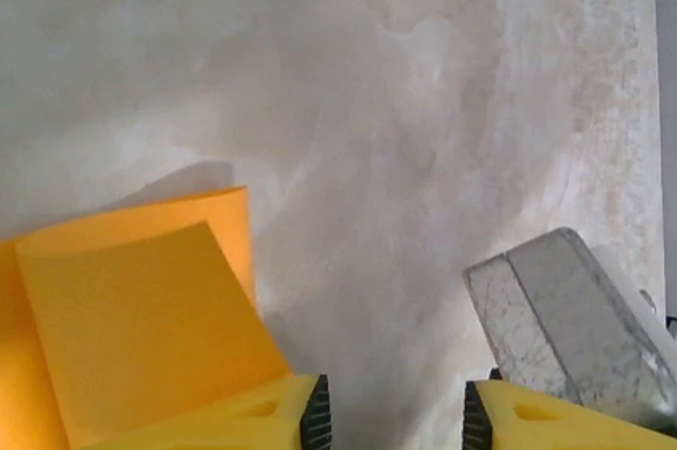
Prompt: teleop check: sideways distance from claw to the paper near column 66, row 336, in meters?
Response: Left 0.053 m.

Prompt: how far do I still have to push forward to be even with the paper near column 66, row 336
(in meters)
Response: 0.009 m.

